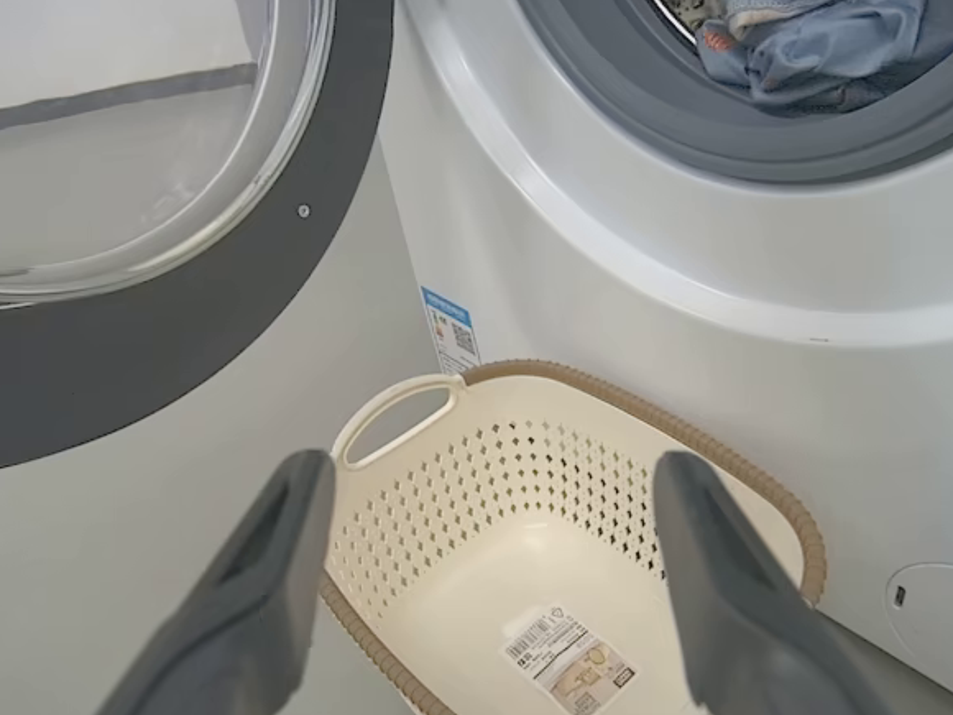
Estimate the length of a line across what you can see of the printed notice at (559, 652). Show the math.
True size: about 7.3 cm
Opposite edges: (527, 624), (612, 699)
Size in pixels = sqrt((612 - 527)^2 + (699 - 624)^2) = 113 px
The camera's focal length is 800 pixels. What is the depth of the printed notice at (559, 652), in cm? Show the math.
Depth = focal length * true size / size in pixels = 800 * 7.3 / 113 = 51.7 cm
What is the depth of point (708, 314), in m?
0.434
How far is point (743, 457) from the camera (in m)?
0.460
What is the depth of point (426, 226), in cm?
61.7
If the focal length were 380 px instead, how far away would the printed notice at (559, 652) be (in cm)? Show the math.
Depth = focal length * true size / size in pixels = 380 * 7.3 / 113 = 24.5 cm
